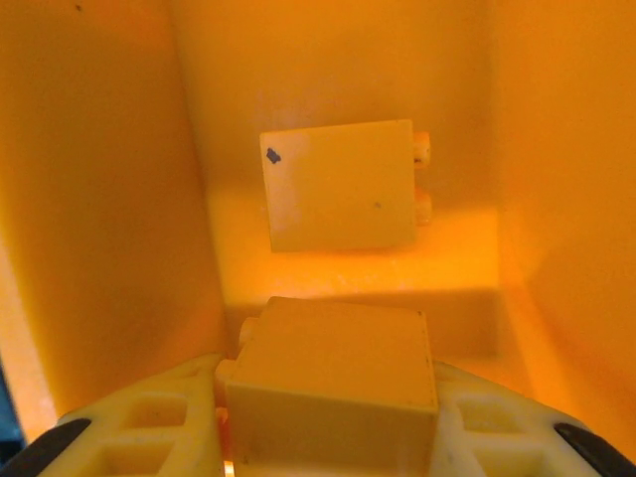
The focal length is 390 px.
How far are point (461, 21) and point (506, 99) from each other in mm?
27

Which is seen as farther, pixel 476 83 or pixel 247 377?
pixel 476 83

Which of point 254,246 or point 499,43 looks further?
point 254,246

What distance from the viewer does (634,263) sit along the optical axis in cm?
6.5

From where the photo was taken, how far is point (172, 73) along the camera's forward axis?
0.120 m

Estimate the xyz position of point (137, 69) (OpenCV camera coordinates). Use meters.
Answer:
(-0.047, -0.044, 0.102)

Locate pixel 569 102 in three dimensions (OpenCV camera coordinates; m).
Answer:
(0.052, -0.028, 0.080)

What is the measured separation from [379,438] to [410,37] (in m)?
0.108

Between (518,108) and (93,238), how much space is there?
0.110 m

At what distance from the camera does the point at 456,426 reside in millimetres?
63

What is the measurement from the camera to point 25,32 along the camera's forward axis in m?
0.069

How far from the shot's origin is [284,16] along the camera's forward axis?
11.8cm

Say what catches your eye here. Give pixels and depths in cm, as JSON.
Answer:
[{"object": "yellow brick", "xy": [333, 378], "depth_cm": 7.3}, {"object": "yellow-orange bin", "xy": [100, 220], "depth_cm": 8.5}]

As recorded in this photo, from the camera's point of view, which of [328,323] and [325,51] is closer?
[328,323]

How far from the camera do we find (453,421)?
6.4cm

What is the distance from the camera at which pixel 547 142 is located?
0.296 feet

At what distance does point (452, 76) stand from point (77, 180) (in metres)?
0.105

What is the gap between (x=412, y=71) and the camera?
11.8cm
